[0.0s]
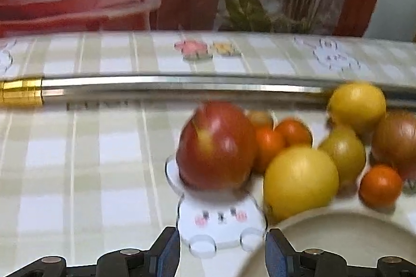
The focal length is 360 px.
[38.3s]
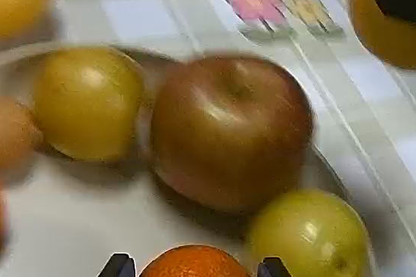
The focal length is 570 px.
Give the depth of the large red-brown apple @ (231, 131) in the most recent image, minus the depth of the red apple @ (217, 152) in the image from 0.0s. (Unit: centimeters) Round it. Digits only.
-5

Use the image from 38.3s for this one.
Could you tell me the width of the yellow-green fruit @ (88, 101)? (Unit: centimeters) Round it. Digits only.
4

